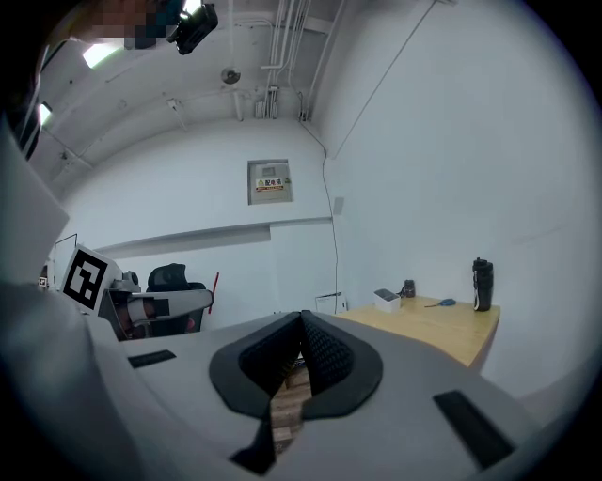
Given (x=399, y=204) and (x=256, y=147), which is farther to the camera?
(x=256, y=147)

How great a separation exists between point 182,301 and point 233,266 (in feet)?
4.306

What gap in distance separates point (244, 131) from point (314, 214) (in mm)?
1430

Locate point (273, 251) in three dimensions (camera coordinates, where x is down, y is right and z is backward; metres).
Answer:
(0.098, -0.273, -1.338)

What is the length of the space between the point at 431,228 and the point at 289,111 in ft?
7.149

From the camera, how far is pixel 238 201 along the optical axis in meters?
1.309

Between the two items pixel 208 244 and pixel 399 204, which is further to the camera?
pixel 208 244

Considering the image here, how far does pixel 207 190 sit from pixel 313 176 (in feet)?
3.788

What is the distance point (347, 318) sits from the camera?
61.4 cm

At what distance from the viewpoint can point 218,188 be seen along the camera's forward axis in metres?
1.297

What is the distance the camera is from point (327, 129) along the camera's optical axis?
56.33 inches

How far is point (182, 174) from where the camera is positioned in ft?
4.127

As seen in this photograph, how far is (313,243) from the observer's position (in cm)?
142.6

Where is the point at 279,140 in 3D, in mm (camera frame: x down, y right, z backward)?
(-1255, -275, -1546)

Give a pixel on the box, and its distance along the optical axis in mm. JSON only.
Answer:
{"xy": [386, 298], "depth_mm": 612}

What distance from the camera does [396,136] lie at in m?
0.660

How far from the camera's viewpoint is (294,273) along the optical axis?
1337 millimetres

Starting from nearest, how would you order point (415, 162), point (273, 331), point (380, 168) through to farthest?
point (273, 331)
point (415, 162)
point (380, 168)
